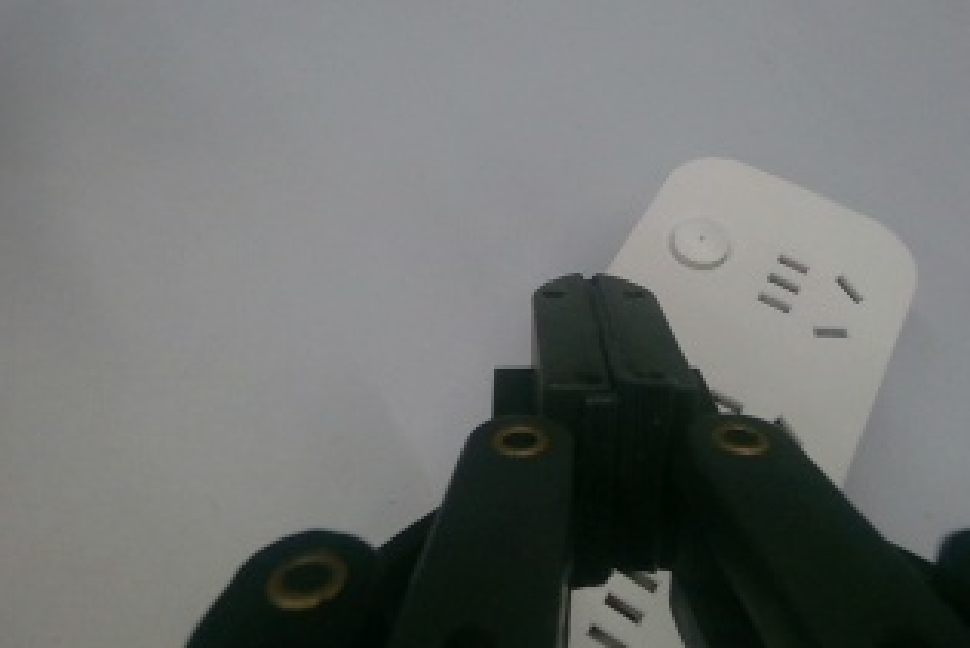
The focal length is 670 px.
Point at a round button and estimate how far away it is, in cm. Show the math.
Position in the image: (698, 238)
Opposite edges: (670, 244), (729, 244)
Apparent size = 729 − 670 = 59 px
Actual size ≈ 1.5 cm
Depth = focal length × actual size ÷ apparent size = 670 × 1.5 ÷ 59 = 17.0 cm
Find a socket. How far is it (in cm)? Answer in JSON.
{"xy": [781, 277], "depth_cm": 16.5}
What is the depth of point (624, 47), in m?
0.257
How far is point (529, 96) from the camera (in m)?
0.243
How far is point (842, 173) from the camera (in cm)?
22.4
